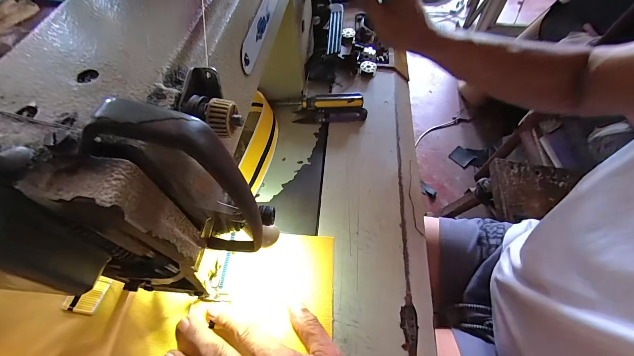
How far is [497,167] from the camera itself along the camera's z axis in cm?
72.7

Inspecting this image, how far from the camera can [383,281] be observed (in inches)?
10.84

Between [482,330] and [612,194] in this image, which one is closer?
[612,194]

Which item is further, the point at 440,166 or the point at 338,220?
the point at 440,166

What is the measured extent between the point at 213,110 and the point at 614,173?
0.358 meters

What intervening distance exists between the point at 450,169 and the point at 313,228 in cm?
116.5

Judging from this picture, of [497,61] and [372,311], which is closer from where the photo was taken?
[372,311]

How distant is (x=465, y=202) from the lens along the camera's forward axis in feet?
2.821

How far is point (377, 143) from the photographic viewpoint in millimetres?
370

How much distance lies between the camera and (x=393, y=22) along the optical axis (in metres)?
0.338

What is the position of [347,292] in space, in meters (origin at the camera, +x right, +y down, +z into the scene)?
(0.030, 0.109, 0.267)

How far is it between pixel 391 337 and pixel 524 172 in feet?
2.205

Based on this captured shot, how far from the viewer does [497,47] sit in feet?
1.161

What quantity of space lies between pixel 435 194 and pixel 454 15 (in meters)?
1.542

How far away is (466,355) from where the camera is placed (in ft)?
1.245

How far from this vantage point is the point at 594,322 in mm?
231

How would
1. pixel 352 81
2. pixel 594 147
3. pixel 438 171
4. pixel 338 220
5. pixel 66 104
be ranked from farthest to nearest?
pixel 438 171 → pixel 594 147 → pixel 352 81 → pixel 338 220 → pixel 66 104

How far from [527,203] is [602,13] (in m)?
0.686

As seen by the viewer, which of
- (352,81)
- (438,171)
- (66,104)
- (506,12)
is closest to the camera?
(66,104)

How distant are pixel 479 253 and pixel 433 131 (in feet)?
3.529

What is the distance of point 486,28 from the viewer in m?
1.575

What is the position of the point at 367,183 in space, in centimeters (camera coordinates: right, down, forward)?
(6.0, 0.7, 33.7)

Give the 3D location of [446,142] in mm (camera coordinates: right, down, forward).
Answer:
(633, -174, 1369)
